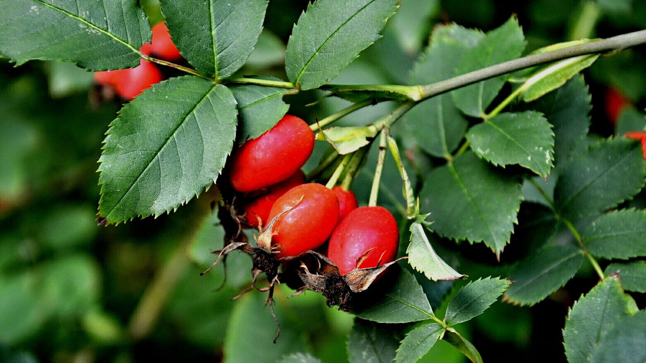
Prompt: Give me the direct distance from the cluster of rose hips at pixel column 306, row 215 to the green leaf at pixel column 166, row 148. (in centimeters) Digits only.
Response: 3.1

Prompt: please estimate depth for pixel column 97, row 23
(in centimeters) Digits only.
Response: 16.5

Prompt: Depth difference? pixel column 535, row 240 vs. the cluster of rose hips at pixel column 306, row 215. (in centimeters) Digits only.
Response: 3.5

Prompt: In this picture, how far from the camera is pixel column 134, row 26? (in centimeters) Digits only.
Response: 16.8

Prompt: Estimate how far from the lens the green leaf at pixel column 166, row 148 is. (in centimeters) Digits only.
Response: 15.9

